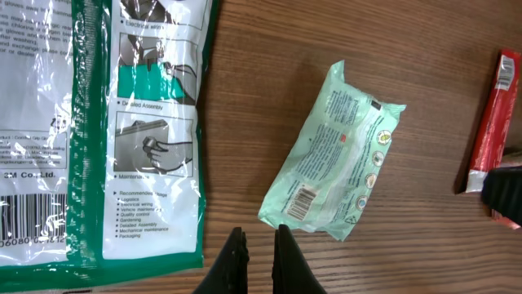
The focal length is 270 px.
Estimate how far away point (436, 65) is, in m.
0.242
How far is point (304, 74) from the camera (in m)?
0.206
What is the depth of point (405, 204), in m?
0.259
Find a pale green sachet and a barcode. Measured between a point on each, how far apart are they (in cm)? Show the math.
Pale green sachet: pixel (318, 195), depth: about 19.9 cm
Barcode: pixel (31, 211), depth: about 15.4 cm
Gap across the image: about 17.8 cm
Depth gap = 19.9 - 15.4 = 4.5 cm
Straight-line distance = sqrt(gap across the image^2 + depth gap^2) = sqrt(17.8^2 + 4.5^2) = 18.4 cm
